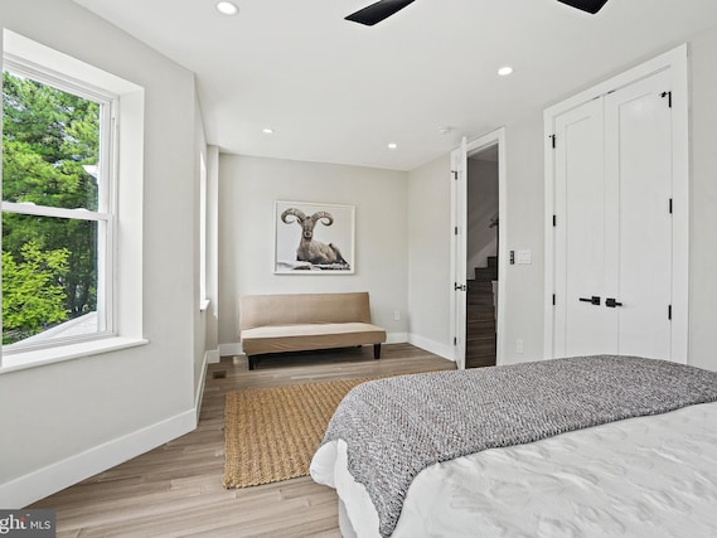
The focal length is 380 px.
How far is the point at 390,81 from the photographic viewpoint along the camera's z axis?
282cm

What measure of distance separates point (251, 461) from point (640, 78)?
3.36 metres

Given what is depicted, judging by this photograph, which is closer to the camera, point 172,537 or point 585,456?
point 585,456

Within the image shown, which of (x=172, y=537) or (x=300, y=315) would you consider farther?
(x=300, y=315)

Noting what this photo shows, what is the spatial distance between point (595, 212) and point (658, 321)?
0.86 m

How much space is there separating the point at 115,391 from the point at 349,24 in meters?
2.45

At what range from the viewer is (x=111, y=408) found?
2.21m

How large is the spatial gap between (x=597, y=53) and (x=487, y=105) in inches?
37.1

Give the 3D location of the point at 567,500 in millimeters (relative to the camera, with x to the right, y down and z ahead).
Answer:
(397, 439, 715)

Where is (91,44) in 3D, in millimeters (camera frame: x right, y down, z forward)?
(-1431, -1205, 2122)

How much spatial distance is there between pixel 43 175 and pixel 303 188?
3.19 meters

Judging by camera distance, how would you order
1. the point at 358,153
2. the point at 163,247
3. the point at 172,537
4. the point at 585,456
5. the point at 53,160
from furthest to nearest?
the point at 358,153
the point at 163,247
the point at 53,160
the point at 172,537
the point at 585,456

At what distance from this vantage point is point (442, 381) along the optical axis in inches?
57.2

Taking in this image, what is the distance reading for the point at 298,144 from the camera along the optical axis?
14.3 feet

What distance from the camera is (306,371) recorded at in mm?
4092

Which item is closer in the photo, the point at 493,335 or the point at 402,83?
the point at 402,83

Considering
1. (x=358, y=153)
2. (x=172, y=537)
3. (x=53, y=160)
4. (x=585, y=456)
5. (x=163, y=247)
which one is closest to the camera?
(x=585, y=456)

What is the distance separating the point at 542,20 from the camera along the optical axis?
6.80 ft

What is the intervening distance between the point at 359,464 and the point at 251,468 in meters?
1.24

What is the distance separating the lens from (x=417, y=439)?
1.01 m

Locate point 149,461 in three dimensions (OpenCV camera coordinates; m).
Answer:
(-1.19, 1.10, 2.25)

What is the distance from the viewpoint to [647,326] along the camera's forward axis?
7.86ft

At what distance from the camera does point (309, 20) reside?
7.01 ft
